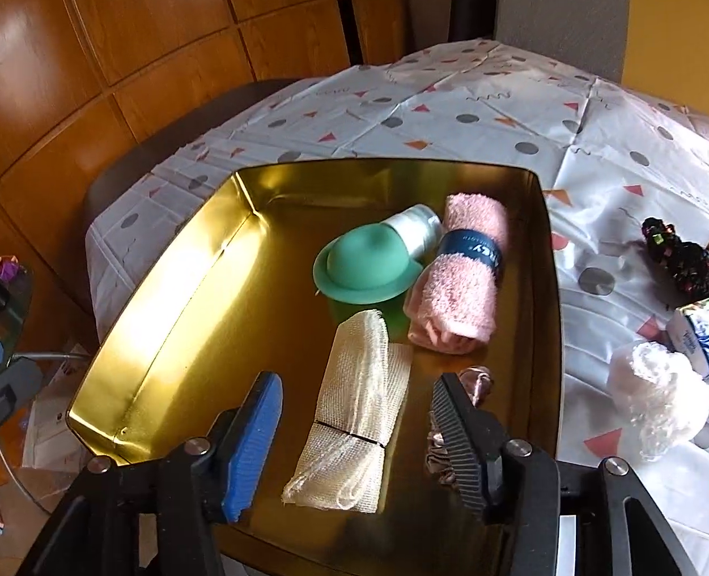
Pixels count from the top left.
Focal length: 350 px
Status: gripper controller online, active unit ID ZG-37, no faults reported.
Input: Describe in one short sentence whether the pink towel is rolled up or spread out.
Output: The pink towel is rolled up.
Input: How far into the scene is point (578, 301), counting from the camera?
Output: Around 0.210 m
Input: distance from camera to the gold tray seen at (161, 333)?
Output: Around 0.254 m
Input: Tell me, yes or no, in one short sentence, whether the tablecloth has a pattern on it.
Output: Yes, the tablecloth is patterned.
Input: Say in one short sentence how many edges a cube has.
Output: A cube has 12 edges.
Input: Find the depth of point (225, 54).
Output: Around 0.750 m
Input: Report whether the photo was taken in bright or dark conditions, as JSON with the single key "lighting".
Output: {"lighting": "bright"}
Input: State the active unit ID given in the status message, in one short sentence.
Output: The active unit ID is ZG-37.
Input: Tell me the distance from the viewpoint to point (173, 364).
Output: Around 0.242 m
